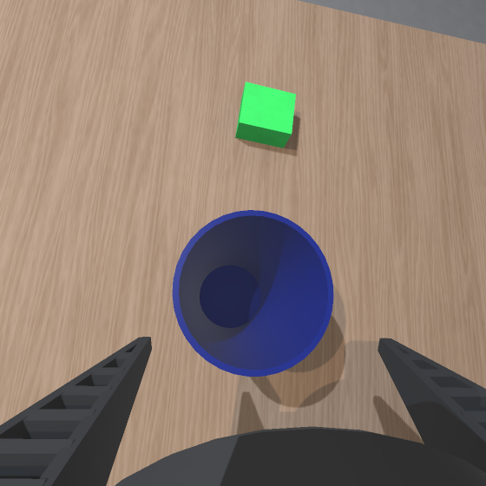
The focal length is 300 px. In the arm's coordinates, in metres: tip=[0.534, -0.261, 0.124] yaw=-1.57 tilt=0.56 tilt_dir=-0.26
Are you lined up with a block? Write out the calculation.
Block: pixel (265, 115)
Going straight down, the gripper lands at: (228, 325)
Error right in the image ≈ 0.028 m
Error up in the image ≈ 0.180 m
Image right, in the arm's axes = (cos(yaw), sin(yaw)) = (cos(-1.57), sin(-1.57)) = (0.001, -1.000)
Image up, in the arm's axes = (-sin(yaw), cos(yaw)) = (1.000, 0.001)
Move = error right × image right + error up × image up = 0.028 × (0.001, -1.000) + 0.180 × (1.000, 0.001) = (0.180, -0.028) m
Goal = tip + move = (0.534, -0.261) + (0.180, -0.028) = (0.714, -0.289) m
Length of the move = √(0.180² + (-0.028)²) = 0.182 m
Lined up (within 0.02 m)? 0.182 ≥ 0.02, so no
